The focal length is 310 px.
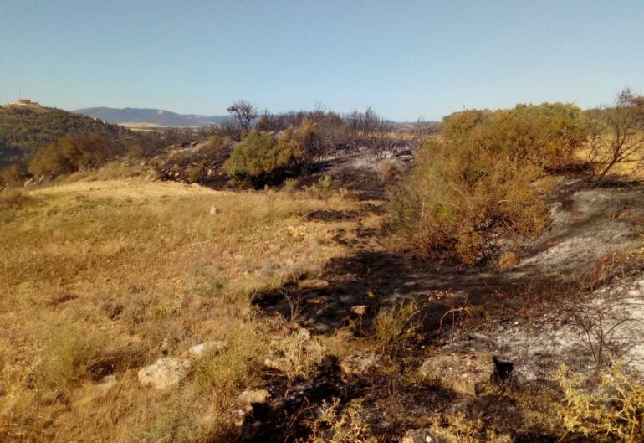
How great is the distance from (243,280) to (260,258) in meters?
1.29

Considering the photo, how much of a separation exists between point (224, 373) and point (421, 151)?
12.0 metres

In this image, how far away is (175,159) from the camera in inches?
944

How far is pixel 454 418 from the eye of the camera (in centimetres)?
245

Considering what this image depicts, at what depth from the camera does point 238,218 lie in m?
10.2

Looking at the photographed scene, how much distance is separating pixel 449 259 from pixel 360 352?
3.87 meters

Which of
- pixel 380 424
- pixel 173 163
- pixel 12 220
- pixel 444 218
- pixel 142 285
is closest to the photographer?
pixel 380 424

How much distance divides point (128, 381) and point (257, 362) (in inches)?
54.5

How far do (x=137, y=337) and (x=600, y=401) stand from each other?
519 centimetres

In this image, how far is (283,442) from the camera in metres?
2.54

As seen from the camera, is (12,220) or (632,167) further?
(12,220)

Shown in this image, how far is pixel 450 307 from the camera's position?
4.76m

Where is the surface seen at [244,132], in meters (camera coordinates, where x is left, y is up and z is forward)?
(7.17, 8.21, 28.39)

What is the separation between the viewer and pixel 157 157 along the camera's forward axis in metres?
25.3

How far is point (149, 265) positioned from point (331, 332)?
495 centimetres

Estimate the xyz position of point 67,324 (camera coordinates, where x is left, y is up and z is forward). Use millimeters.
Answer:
(3424, -1383, 4121)

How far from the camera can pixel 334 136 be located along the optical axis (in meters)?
29.1

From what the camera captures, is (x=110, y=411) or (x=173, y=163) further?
(x=173, y=163)

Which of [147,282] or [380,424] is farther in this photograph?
[147,282]

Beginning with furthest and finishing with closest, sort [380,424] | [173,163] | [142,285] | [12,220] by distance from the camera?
1. [173,163]
2. [12,220]
3. [142,285]
4. [380,424]

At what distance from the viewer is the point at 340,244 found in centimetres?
838

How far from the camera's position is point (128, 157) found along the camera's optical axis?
998 inches

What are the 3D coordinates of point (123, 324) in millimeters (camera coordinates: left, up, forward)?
(3035, -1572, 4684)
